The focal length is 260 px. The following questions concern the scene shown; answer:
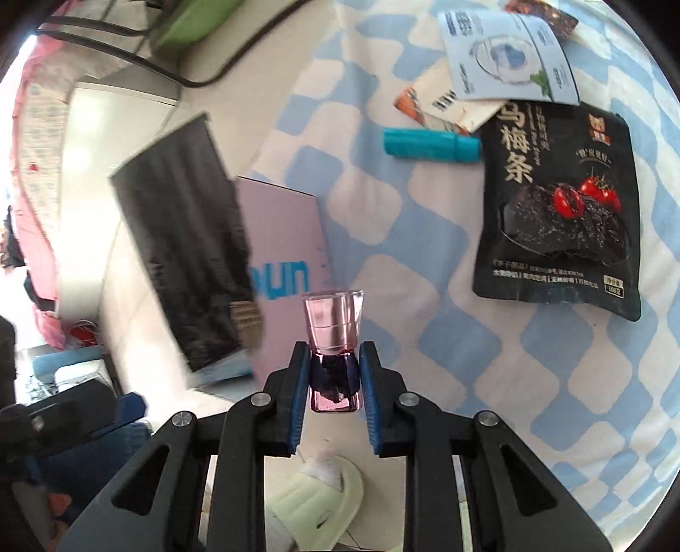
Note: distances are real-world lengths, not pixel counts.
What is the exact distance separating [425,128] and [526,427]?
0.264 meters

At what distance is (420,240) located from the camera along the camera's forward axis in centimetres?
19.1

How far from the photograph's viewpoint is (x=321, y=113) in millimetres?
222

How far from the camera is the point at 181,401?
460 mm

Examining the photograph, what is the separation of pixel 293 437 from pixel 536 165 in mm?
207

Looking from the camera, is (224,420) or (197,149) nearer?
(224,420)

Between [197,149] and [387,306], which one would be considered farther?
[387,306]

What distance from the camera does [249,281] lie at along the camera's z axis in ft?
0.509

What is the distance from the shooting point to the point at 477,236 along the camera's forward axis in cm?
16.8

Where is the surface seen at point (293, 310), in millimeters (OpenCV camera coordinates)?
(-29, 17, 180)

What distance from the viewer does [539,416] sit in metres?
0.148

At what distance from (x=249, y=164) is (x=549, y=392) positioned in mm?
380

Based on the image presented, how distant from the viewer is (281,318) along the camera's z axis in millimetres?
169

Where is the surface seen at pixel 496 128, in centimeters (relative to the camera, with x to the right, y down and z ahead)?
(11.8, -11.6, 14.0)

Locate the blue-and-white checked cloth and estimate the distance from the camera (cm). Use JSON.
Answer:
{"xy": [383, 238], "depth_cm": 20.6}

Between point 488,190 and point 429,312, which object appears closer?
point 488,190

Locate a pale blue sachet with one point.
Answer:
(510, 54)

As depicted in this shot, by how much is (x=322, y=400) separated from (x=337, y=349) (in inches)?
0.93

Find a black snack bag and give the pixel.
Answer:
(558, 212)

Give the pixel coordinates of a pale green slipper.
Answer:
(314, 501)

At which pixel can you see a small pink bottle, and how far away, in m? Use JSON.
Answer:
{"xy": [333, 318], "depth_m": 0.102}

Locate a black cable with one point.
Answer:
(127,56)

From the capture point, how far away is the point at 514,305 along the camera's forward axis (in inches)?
6.25
